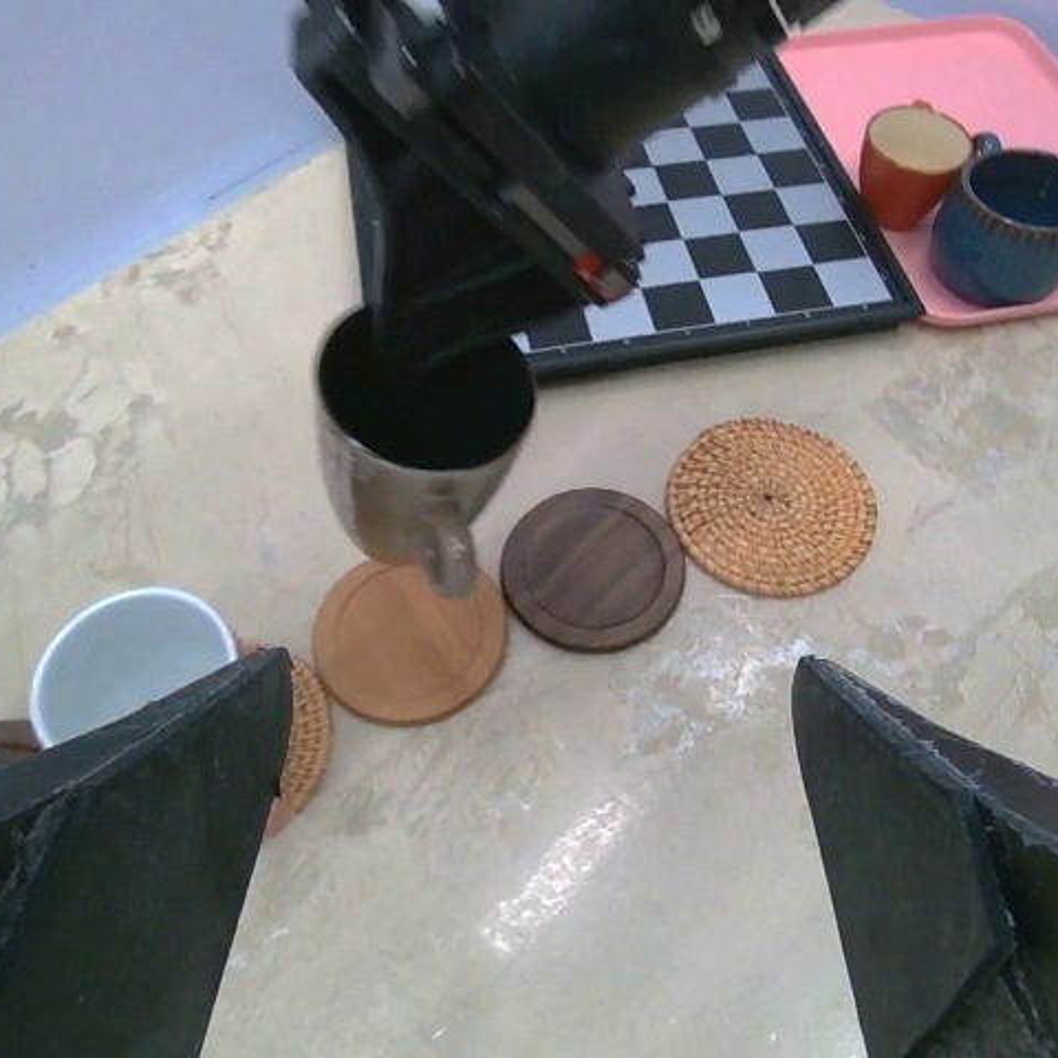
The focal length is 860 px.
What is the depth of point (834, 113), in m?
0.617
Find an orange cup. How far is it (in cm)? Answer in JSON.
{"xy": [915, 159], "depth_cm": 50.5}
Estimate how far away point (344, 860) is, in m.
0.353
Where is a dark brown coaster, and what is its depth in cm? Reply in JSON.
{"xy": [594, 569], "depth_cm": 41.8}
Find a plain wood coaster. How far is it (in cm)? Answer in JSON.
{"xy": [411, 642], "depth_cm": 39.7}
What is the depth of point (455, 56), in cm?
18.2
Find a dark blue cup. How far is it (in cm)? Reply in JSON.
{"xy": [1015, 221], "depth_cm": 51.0}
